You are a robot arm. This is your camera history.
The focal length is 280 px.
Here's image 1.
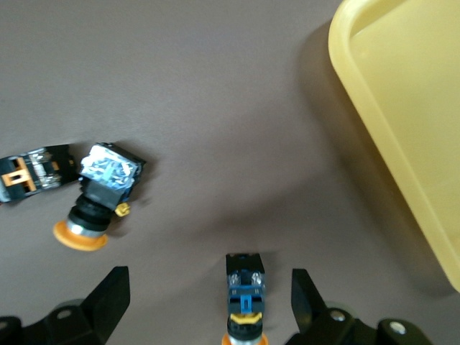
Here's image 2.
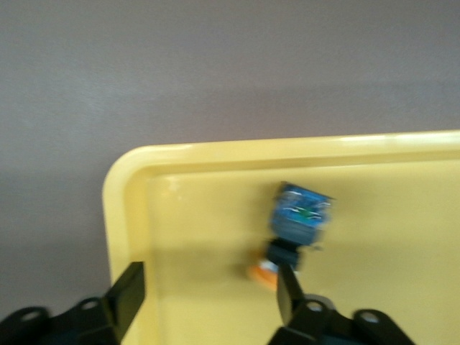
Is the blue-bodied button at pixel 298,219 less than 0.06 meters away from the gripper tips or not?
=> No
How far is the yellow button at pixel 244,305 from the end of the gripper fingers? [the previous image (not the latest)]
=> Around 0.065 meters
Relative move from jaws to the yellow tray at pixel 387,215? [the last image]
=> Right: 0.142 meters, up: 0.017 meters and forward: 0.068 meters
